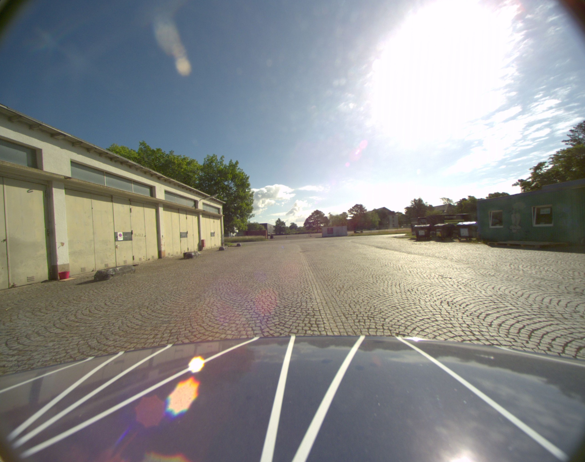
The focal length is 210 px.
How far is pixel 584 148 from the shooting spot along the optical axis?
2424 centimetres

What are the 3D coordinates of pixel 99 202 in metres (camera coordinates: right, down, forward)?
(-9.14, -1.46, 9.67)

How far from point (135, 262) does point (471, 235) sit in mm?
23143

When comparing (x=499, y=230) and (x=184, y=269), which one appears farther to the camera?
(x=499, y=230)

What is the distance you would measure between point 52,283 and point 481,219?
78.1 ft

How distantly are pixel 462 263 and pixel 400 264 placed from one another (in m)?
2.49

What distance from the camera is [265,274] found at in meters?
8.12

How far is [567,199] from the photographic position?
10.3 meters

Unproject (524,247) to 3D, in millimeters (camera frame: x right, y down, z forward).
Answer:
(11964, 727, 10660)

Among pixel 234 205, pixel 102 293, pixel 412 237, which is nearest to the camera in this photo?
pixel 102 293

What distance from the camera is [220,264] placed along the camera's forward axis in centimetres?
1125

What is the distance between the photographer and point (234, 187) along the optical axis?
28.9 metres

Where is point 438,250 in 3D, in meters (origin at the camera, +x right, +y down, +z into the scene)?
(8.86, 1.05, 12.56)

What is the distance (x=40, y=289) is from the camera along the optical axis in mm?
6969

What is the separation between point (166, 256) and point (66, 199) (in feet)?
22.4

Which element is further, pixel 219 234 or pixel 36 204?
pixel 219 234

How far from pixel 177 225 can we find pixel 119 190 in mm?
5276

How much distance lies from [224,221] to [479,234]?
26984mm

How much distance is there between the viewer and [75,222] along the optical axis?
8.54 meters

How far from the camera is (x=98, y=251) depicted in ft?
31.2

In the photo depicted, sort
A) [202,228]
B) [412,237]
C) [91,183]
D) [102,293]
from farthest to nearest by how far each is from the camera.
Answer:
[412,237]
[202,228]
[91,183]
[102,293]

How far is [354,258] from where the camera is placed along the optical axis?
11003 millimetres

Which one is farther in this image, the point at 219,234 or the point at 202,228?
the point at 219,234
